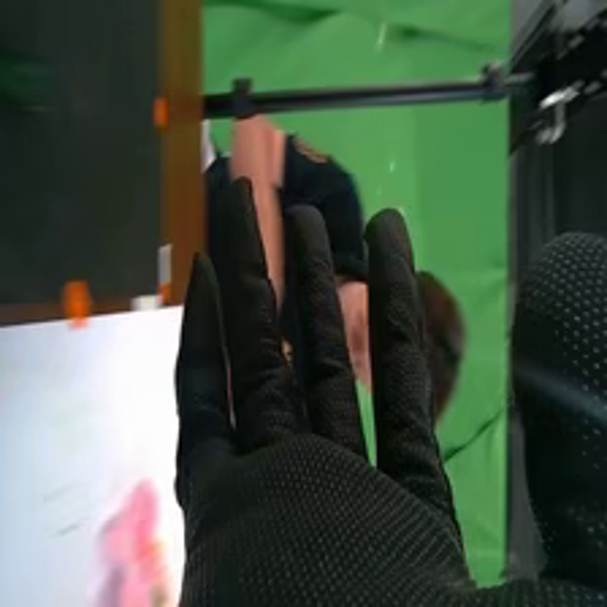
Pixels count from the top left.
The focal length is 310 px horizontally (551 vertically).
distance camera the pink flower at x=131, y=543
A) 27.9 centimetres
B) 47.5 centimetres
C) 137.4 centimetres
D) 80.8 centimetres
A)
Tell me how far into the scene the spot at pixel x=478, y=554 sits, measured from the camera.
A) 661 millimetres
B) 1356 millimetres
B)
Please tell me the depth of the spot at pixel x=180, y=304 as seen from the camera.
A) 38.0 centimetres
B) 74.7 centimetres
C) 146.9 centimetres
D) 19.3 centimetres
A)
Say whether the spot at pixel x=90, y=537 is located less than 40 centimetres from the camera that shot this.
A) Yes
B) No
A)
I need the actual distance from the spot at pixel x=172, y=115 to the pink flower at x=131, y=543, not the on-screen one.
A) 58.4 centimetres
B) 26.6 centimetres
B)
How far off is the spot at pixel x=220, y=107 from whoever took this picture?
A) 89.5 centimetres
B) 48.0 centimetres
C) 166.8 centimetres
B)
